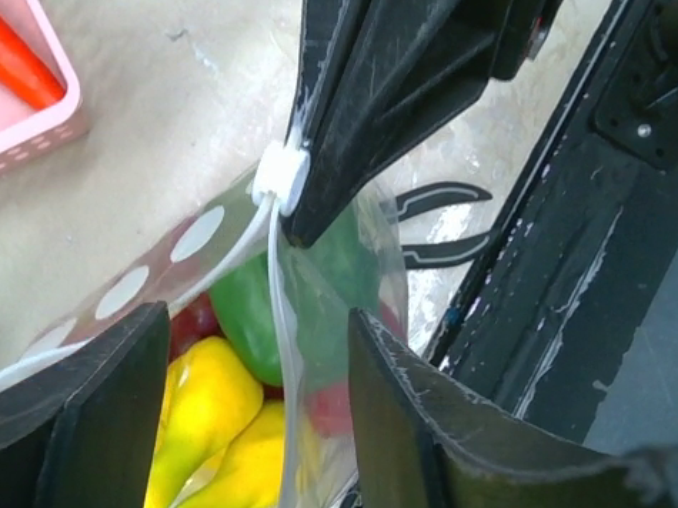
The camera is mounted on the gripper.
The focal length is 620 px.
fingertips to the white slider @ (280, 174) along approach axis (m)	0.032
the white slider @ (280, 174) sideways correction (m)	0.005 right
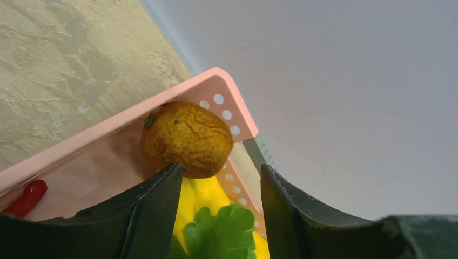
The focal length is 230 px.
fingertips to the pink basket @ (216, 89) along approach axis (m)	0.067
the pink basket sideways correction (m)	0.005 left
